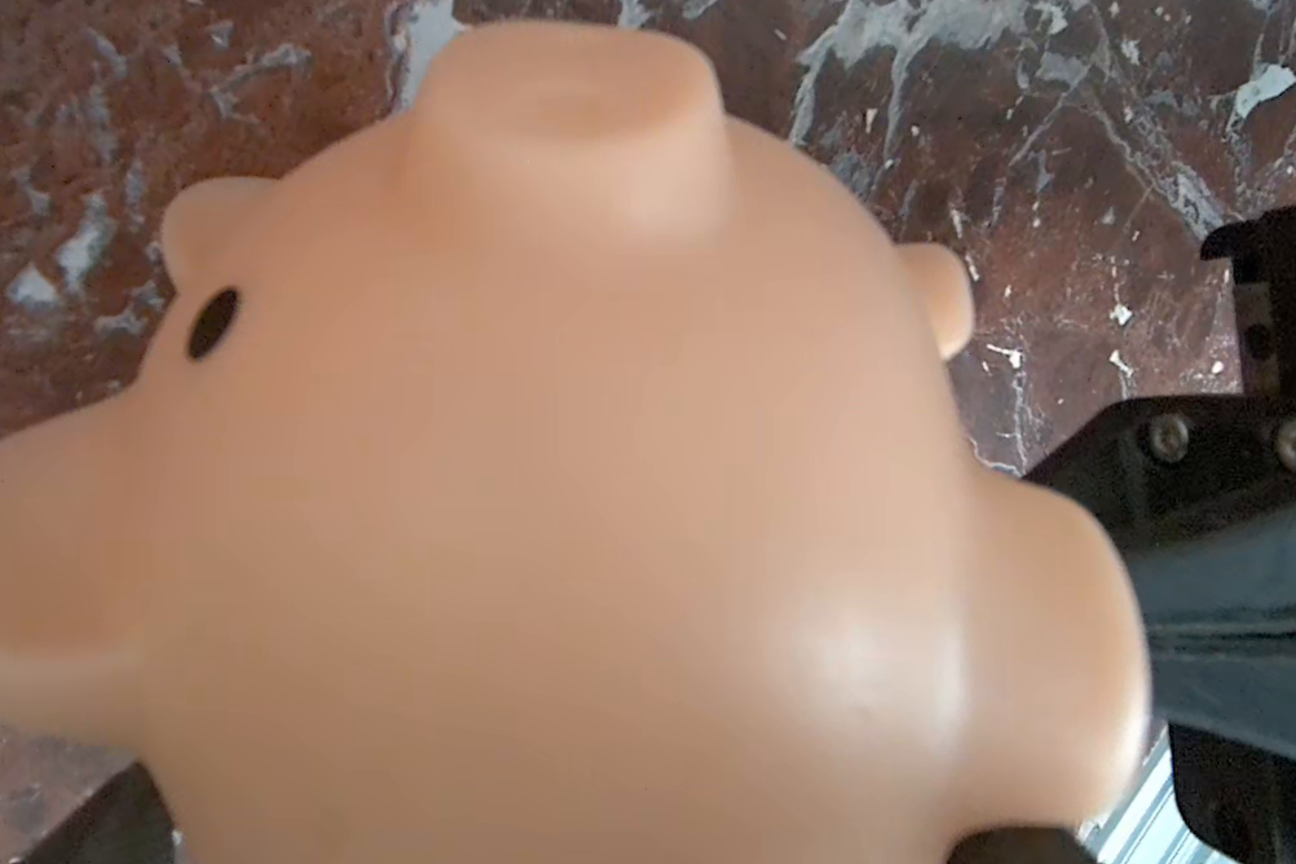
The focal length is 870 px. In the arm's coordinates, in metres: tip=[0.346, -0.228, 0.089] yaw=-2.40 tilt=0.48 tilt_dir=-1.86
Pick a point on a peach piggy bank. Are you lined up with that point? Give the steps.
Peach piggy bank: pixel (527, 551)
Where the gripper would land: (554, 810)
Gap right in the picture ~ -0.010 m
Gap up in the picture ~ 0.041 m
Picture right, in the arm's axes = (cos(yaw), sin(yaw)) = (cos(-2.40), sin(-2.40)) = (-0.737, -0.675)
Picture up, in the arm's axes = (-sin(yaw), cos(yaw)) = (0.675, -0.737)
Move = gap right * picture right + gap up * picture up = -0.010 * (-0.737, -0.675) + 0.041 * (0.675, -0.737) = (0.035, -0.023) m
New position = tip + move = (0.346, -0.228) + (0.035, -0.023) = (0.381, -0.251) m
Distance to move = sqrt(0.035**2 + (-0.023)**2) = 0.042 m
Lined up (within 0.02 m)? 0.042 >= 0.02, so no
